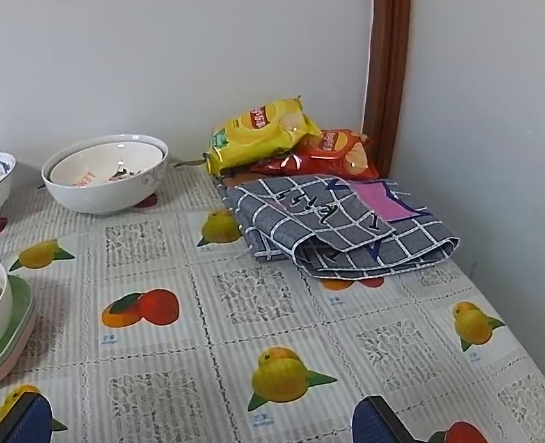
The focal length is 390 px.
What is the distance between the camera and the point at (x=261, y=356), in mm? ~361 millimeters
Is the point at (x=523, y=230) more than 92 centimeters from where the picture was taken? no
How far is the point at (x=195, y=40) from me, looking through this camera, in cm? ~62.8 centimeters
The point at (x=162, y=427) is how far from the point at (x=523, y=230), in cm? ~55.8 centimeters
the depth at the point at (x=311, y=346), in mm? ~378 millimeters
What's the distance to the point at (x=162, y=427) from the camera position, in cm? ~28.4 centimeters
